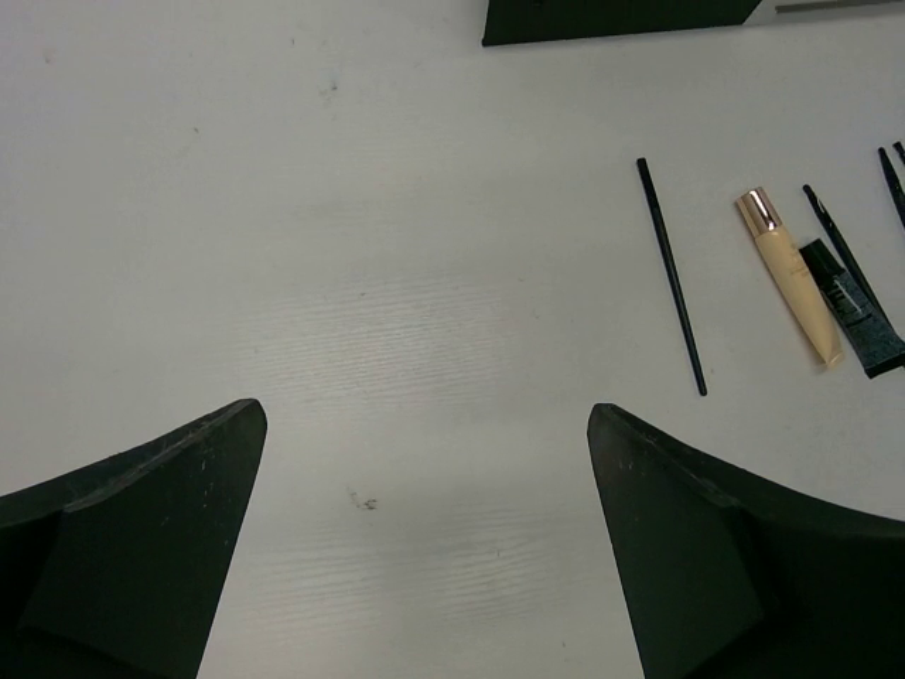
the long pencil at (672, 276) forward distance from tips along the gripper's pointing direction ... 183 millimeters
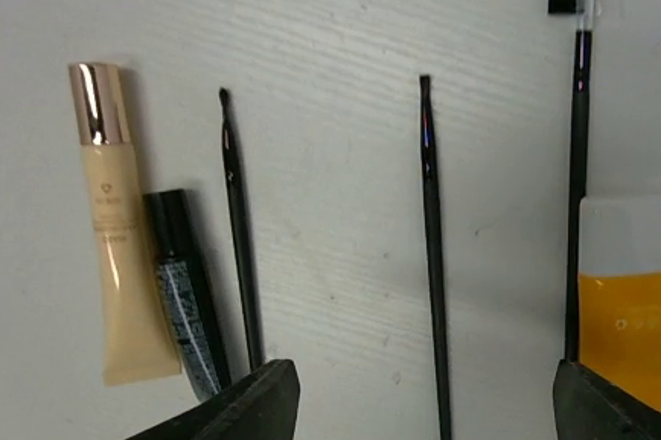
the orange tube forward distance from tips along the gripper's pointing direction ... 45 millimeters
